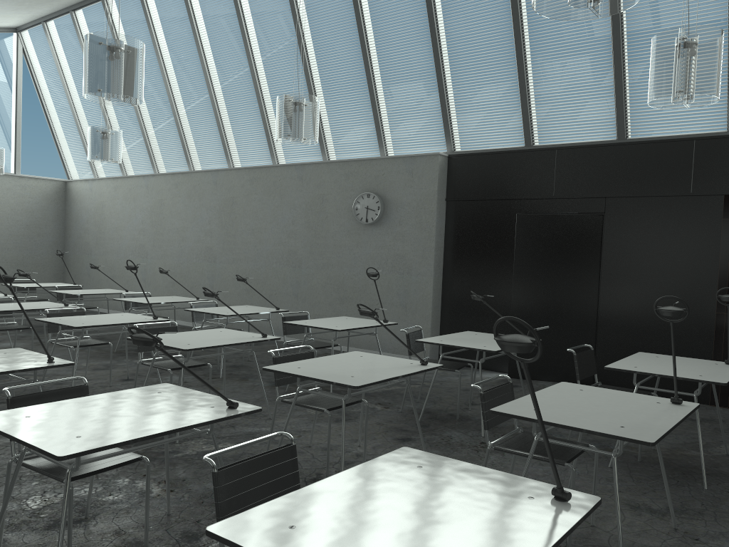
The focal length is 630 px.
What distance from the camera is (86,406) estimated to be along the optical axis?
2.67m

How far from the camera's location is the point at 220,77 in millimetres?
9479

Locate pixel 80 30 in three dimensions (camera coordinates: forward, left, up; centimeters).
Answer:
(1102, 495, 423)

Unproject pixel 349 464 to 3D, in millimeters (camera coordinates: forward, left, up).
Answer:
(3996, 92, -1210)

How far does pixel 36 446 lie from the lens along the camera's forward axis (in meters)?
2.13

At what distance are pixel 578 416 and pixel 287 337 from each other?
6.52 m

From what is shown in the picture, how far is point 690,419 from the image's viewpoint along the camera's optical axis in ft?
17.8

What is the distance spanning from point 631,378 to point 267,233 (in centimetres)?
526

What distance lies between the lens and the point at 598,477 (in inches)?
155

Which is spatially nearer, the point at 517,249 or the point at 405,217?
the point at 517,249

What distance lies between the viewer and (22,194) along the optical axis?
1202cm

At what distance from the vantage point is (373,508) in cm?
174

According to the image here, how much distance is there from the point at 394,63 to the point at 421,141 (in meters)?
0.99

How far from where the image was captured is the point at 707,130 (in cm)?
598

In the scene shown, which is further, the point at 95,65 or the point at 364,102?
the point at 364,102

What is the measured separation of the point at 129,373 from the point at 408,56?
4.78 metres

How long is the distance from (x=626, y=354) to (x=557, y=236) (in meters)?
1.40

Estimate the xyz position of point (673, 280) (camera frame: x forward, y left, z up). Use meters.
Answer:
(6.13, -3.00, -0.07)

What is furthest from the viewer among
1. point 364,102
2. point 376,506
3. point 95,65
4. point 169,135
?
point 169,135

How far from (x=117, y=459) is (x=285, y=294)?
6257 mm

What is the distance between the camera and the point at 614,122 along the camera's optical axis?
6.45 meters

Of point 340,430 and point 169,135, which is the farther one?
point 169,135

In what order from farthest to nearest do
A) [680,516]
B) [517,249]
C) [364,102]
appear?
[364,102] > [517,249] > [680,516]
